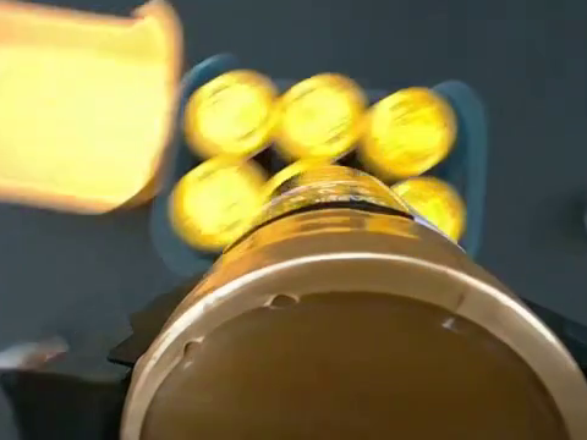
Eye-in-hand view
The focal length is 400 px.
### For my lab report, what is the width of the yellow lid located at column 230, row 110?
54 millimeters

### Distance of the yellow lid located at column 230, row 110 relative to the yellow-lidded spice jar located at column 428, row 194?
127 millimeters

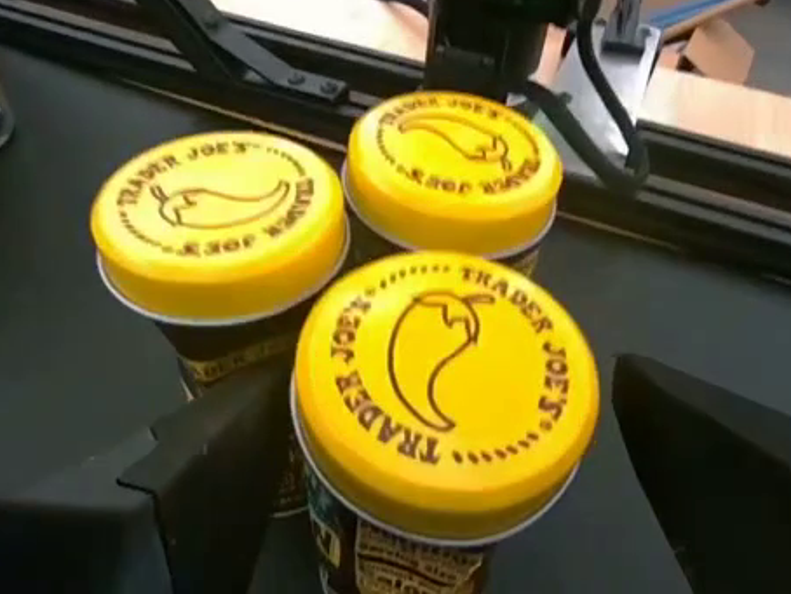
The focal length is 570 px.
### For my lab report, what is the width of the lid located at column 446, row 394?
46 millimeters

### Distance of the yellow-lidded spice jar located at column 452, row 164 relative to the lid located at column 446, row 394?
59 millimeters

